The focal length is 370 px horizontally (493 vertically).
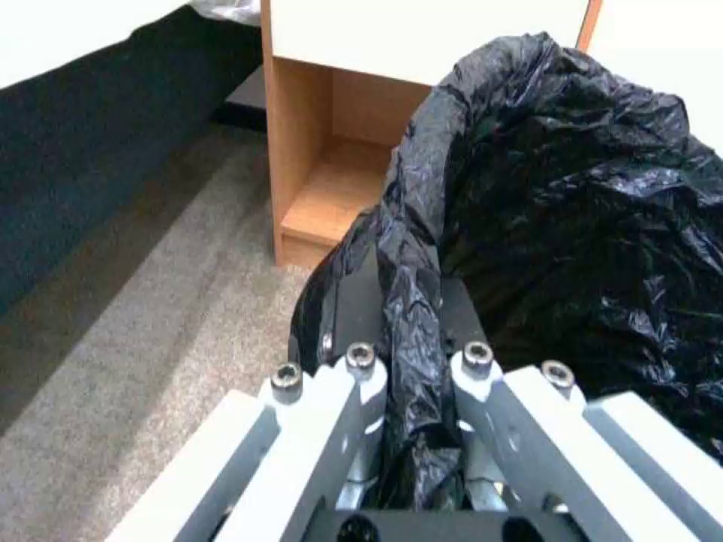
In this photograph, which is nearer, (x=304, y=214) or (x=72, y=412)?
(x=72, y=412)

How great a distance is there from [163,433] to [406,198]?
0.456 m

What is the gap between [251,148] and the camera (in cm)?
91.9

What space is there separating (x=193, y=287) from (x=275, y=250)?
0.143m

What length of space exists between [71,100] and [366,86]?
56.3 cm

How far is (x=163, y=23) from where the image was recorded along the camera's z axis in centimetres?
43.0

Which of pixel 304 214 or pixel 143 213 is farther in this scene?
pixel 143 213

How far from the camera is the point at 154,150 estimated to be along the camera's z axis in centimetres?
46.0

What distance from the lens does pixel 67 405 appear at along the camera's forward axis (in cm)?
47.0

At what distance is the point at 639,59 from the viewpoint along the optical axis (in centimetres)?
41.3

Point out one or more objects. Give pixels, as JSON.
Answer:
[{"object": "folded black bag", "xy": [410, 249]}]

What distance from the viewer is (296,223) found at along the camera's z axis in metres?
0.628

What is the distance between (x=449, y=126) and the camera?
0.470ft

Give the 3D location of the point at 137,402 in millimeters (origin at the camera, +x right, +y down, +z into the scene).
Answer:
(-295, 130, 481)

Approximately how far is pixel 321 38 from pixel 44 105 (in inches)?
11.41

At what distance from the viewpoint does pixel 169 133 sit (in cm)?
48.4

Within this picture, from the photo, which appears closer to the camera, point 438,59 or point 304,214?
point 438,59

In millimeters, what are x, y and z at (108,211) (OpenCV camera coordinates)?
(-280, -50, 403)
